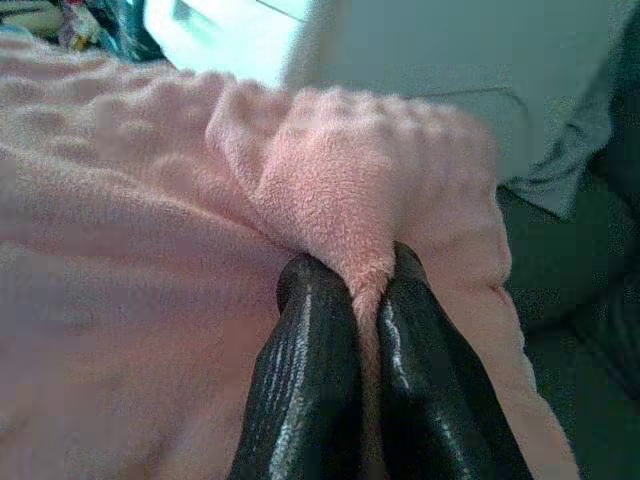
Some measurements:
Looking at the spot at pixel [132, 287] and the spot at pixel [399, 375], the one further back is the spot at pixel [132, 287].
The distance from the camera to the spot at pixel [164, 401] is 8.5 centimeters.
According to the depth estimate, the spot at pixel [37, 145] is 10.4 centimeters from the camera.
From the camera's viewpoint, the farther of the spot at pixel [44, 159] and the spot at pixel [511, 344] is the spot at pixel [511, 344].
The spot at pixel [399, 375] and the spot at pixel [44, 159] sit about 9.4 centimeters from each other.
